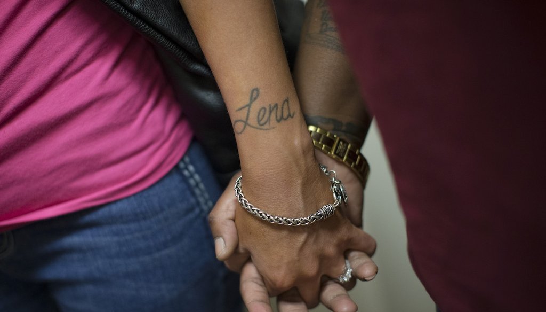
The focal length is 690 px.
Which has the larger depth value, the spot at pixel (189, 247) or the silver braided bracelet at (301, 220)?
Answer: The spot at pixel (189, 247).
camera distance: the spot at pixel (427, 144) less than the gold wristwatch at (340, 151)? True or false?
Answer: True.
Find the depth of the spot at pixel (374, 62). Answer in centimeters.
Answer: 34.0 centimeters.
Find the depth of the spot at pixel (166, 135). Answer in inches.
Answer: 19.5 inches.
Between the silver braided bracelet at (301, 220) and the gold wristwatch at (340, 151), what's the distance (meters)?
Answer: 0.072 meters.
